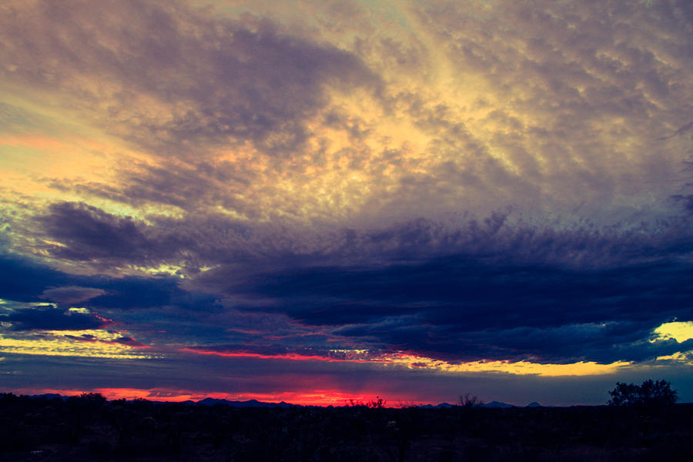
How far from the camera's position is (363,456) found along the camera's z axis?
20672 mm

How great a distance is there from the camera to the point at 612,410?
6006 centimetres

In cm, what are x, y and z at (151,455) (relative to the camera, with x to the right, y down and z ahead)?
(-1306, 1502, 2977)

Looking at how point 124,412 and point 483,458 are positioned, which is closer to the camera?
point 483,458

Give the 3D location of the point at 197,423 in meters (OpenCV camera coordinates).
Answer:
(-14.92, 19.31, 44.53)

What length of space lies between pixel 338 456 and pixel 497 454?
1014cm

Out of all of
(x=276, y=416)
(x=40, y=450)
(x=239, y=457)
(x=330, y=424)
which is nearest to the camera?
(x=239, y=457)

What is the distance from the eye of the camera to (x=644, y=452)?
76.3 ft

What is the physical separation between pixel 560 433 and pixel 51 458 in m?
37.7

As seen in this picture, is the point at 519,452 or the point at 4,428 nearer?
the point at 519,452

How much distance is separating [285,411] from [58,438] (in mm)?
37262

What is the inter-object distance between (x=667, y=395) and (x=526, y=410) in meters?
20.8

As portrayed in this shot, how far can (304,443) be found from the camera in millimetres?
19125

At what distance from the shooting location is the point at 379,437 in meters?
37.1

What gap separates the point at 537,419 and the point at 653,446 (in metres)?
30.3

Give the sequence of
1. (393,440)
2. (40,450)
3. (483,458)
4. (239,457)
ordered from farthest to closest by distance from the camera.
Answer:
(393,440) > (40,450) > (483,458) > (239,457)

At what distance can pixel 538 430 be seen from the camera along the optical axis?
120 feet

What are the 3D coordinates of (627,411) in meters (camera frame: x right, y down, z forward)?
(37.33, 24.02, 59.16)

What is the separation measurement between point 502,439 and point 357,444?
37.3 ft

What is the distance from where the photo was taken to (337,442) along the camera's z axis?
33.1 meters

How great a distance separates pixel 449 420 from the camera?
46.7 meters

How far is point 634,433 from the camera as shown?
3506 cm

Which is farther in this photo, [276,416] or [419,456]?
[276,416]
